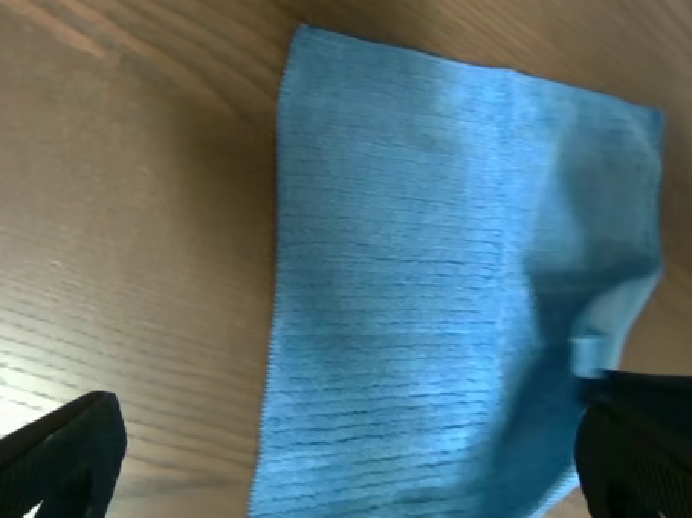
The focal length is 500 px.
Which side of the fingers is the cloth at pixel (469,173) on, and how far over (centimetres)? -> 7.8 cm to the right.
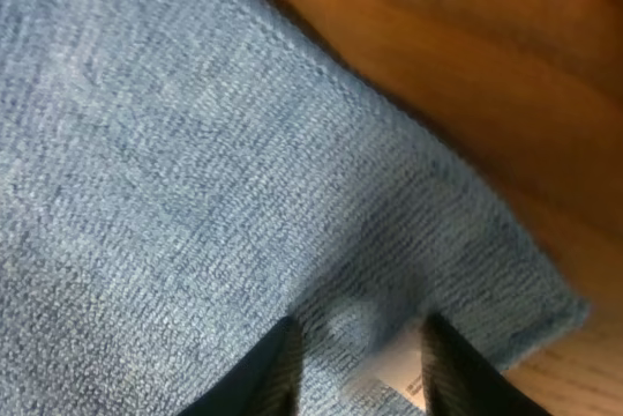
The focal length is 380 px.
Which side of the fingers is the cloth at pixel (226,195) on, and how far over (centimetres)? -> 3.1 cm to the left.
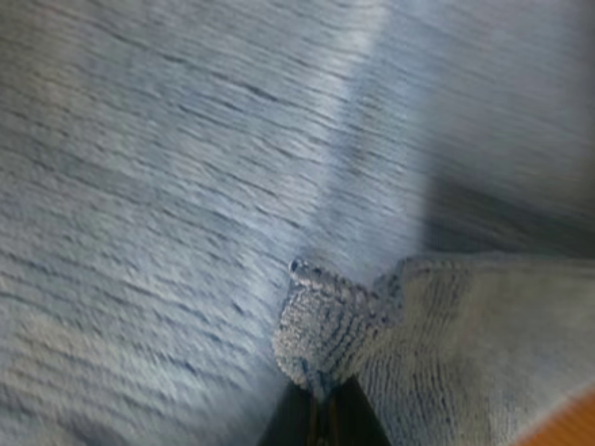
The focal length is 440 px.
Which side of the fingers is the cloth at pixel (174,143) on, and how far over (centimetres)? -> 5.1 cm to the left.
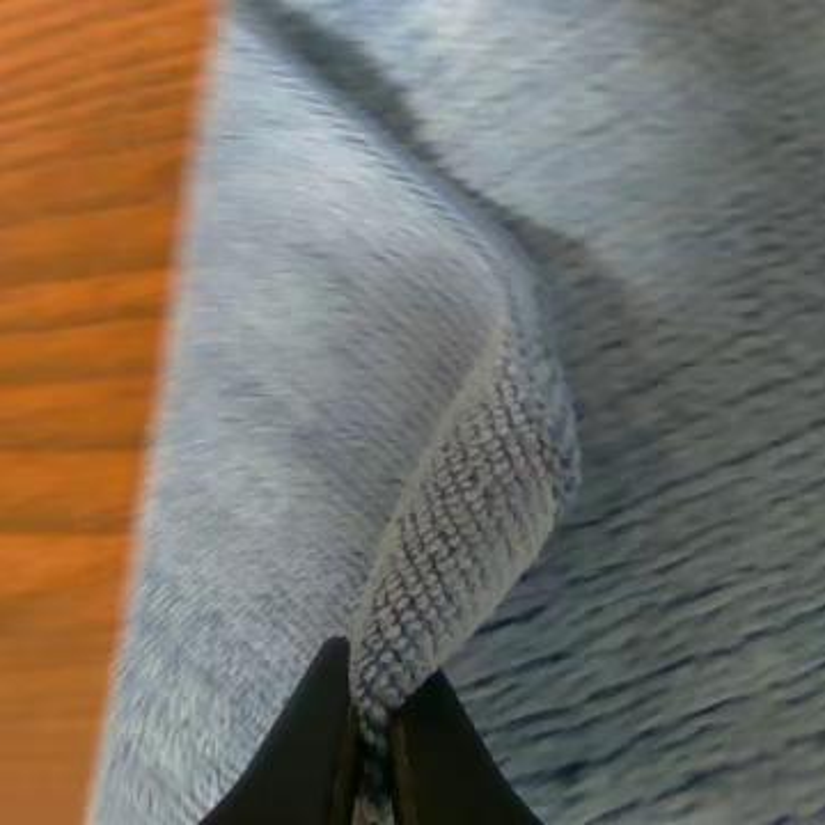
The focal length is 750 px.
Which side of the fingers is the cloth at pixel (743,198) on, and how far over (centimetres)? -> 5.3 cm to the right.
